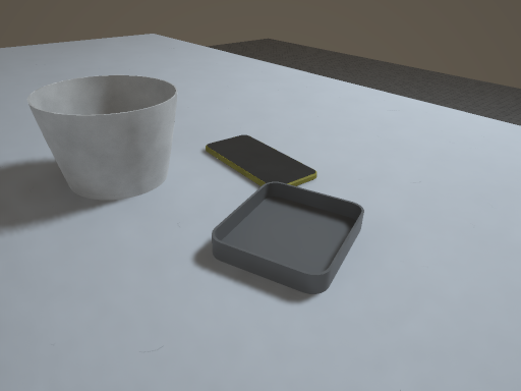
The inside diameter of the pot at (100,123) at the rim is 0.148 metres.
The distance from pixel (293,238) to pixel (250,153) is 0.187 metres.
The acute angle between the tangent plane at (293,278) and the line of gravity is 0 deg.
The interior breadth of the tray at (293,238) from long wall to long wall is 0.106 metres.
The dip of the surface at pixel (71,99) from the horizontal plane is 80 deg.
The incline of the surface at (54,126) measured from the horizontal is 81 deg.
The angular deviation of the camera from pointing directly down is 60 deg.
